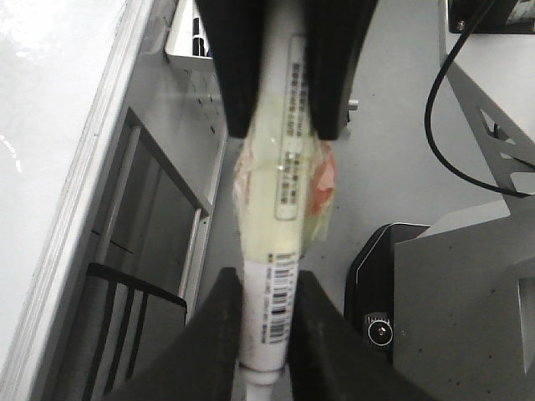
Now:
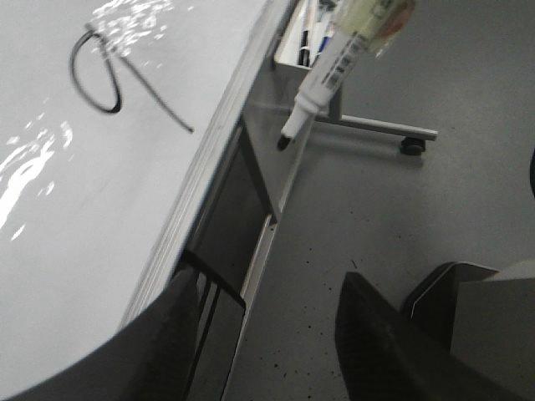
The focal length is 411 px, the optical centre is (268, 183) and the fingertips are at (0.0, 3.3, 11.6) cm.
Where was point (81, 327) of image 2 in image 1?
out of view
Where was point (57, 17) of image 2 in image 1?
out of view
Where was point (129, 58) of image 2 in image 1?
out of view
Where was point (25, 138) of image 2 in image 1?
out of view
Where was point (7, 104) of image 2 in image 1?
out of view
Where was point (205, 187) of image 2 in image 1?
[87, 198]
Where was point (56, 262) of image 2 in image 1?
out of view
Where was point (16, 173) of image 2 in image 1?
out of view
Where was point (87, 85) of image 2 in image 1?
out of view
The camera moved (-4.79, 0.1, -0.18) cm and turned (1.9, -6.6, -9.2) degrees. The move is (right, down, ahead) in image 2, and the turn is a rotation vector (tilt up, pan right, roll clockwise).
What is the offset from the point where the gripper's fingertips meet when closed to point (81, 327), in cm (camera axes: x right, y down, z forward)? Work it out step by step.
In image 1: out of view, so can't triangulate
Depth ≈ 24.5 cm
Right of the camera ≈ -11.0 cm
Down from the camera ≈ 8.4 cm
From the fingertips = (right, down, depth) - fingertips = (-11.0, 8.4, 24.5) - (0.0, 3.3, 11.6) = (-11.0, 5.1, 12.9) cm
If I closed now, would that point be between the fingertips? no
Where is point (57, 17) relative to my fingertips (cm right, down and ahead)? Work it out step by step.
In image 1: out of view, so can't triangulate
Depth ≈ 25.4 cm
Right of the camera ≈ -12.9 cm
Down from the camera ≈ -10.1 cm
From the fingertips = (right, down, depth) - fingertips = (-12.9, -10.1, 25.4) - (0.0, 3.3, 11.6) = (-12.9, -13.4, 13.8) cm
If I closed now, would that point be between the fingertips? no
